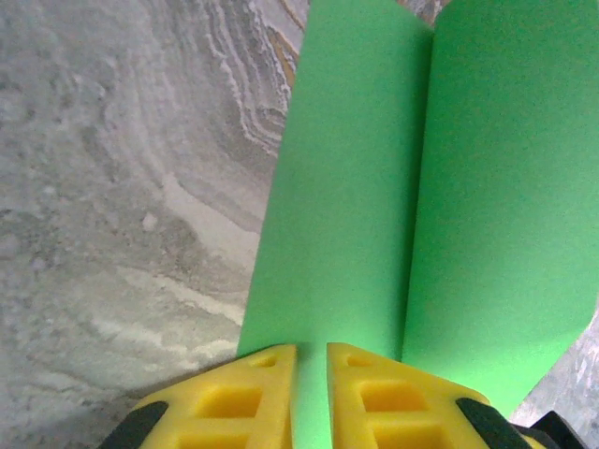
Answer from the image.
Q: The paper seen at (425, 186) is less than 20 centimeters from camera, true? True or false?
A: true
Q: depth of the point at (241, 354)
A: 8.3 centimeters
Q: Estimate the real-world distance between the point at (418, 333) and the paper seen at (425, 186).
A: 4.3 centimeters
